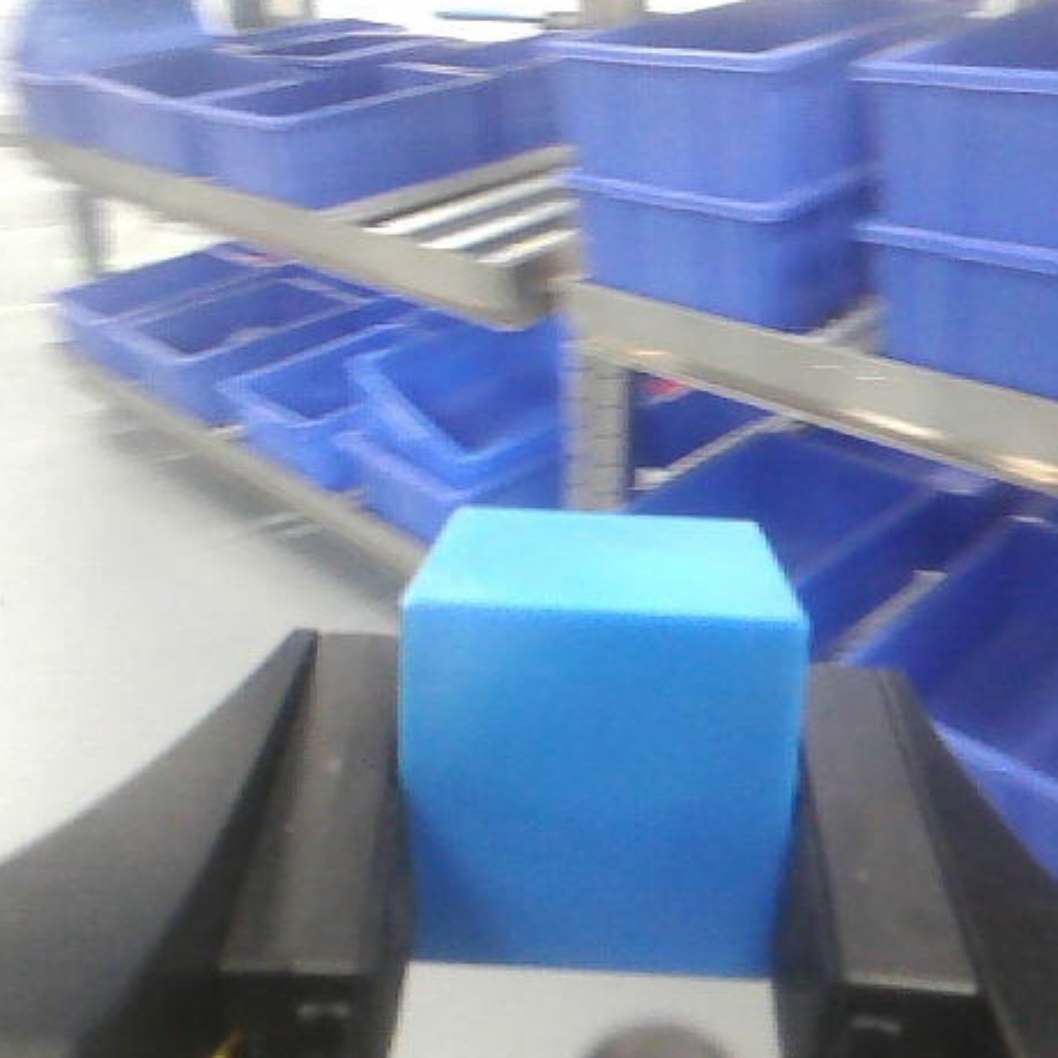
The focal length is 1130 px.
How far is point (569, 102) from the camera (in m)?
1.33
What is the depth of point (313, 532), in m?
2.53
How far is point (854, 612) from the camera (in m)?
1.63
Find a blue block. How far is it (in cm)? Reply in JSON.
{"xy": [601, 681], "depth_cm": 9.4}
